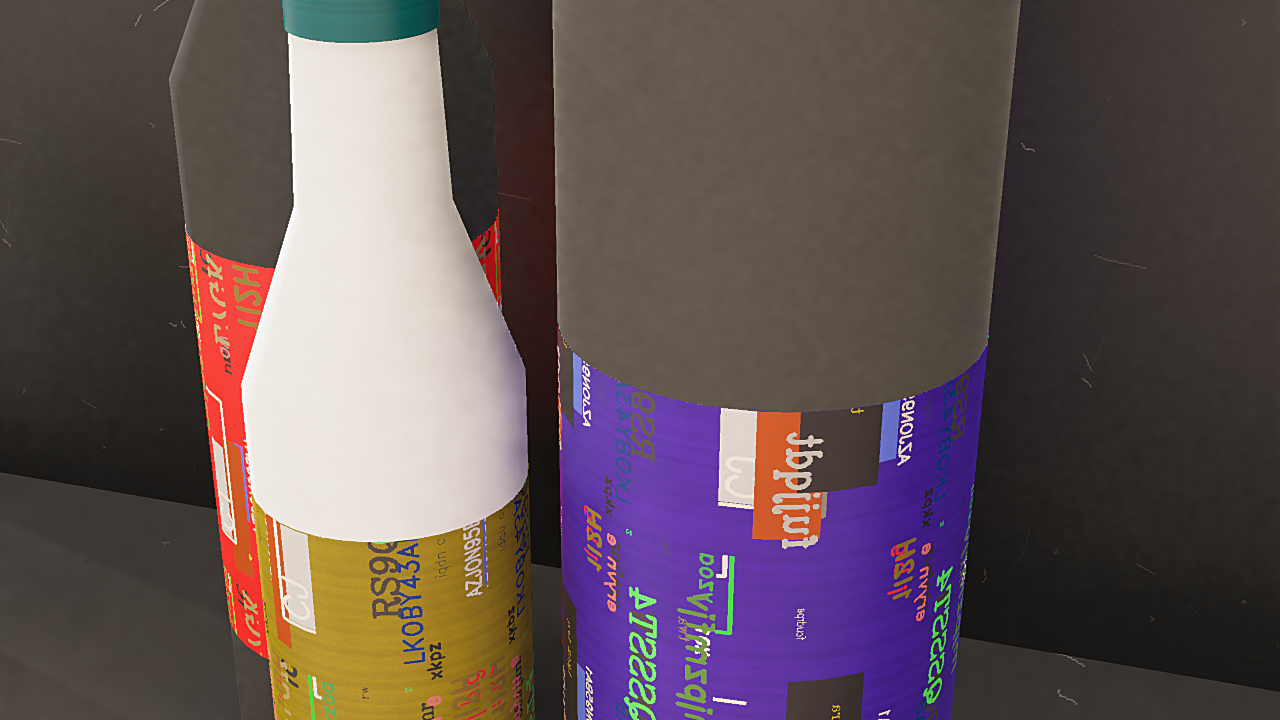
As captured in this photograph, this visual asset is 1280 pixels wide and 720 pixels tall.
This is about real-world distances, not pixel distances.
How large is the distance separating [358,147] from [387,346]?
0.129ft

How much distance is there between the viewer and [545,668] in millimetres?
507

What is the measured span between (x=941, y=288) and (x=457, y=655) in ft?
0.431

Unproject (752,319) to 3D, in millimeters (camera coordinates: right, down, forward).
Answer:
(20, -7, 307)

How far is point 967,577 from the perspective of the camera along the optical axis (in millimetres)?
514

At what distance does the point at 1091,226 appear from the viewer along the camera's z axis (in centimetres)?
46.0

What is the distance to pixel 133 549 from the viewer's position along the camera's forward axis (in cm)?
56.7

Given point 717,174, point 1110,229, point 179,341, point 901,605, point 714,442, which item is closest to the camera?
point 717,174

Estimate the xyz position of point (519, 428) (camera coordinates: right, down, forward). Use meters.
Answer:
(-0.025, 0.014, 0.364)

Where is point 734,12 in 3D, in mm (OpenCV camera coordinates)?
(16, -58, 285)

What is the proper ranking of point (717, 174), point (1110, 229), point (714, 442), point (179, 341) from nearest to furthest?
1. point (717, 174)
2. point (714, 442)
3. point (1110, 229)
4. point (179, 341)

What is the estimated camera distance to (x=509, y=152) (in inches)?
19.80

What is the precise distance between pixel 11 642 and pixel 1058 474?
0.315 metres

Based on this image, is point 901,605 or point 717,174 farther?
point 901,605

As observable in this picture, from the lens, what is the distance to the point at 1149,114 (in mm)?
443

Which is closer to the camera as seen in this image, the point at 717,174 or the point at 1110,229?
the point at 717,174

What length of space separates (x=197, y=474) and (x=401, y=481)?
0.869ft

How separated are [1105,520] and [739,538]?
7.98 inches

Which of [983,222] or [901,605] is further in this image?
[901,605]

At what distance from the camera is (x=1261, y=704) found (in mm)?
493

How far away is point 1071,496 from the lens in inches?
19.41

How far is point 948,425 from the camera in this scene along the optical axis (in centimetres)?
33.1

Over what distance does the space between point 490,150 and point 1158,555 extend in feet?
0.748
